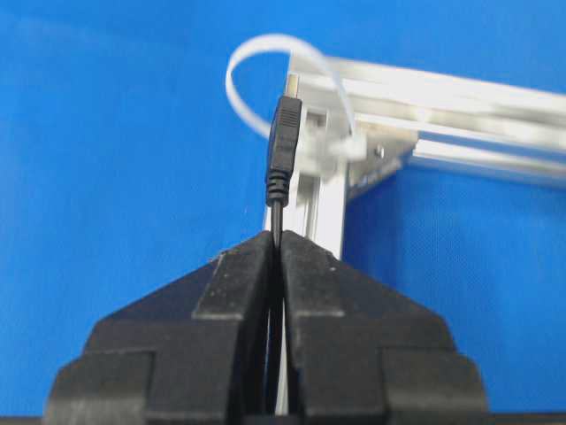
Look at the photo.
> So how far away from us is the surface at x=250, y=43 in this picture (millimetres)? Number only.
268
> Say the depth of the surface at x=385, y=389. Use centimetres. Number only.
7.8
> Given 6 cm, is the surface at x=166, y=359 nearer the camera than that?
no
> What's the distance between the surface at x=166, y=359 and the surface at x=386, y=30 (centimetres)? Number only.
24.2
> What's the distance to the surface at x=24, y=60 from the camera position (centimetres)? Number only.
25.8
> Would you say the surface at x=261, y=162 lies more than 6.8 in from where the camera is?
yes
